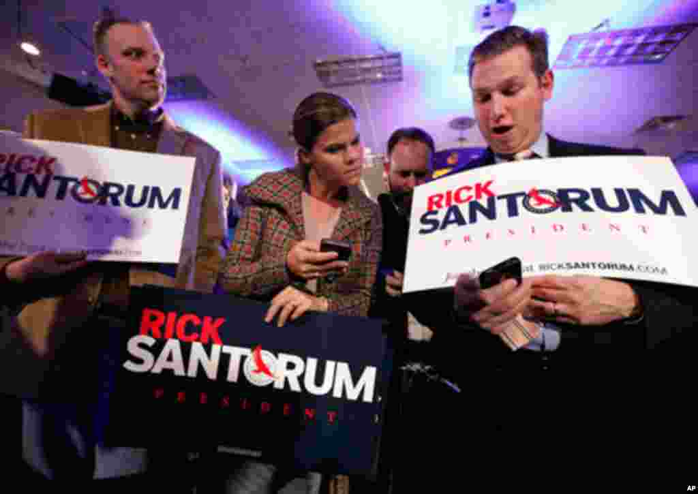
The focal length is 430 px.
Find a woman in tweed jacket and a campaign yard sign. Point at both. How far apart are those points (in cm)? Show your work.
Woman in tweed jacket: pixel (285, 223), depth ~ 122.6 cm
Campaign yard sign: pixel (249, 381), depth ~ 98.4 cm
Gap in the image plane ~ 37.5 cm
Depth gap = 122.6 - 98.4 = 24.2 cm
Straight-line distance = sqrt(gap in the image plane**2 + depth gap**2) = sqrt(37.5**2 + 24.2**2) = 44.6 cm
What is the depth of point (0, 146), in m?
1.116
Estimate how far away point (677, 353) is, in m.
0.804
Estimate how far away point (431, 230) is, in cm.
89.1
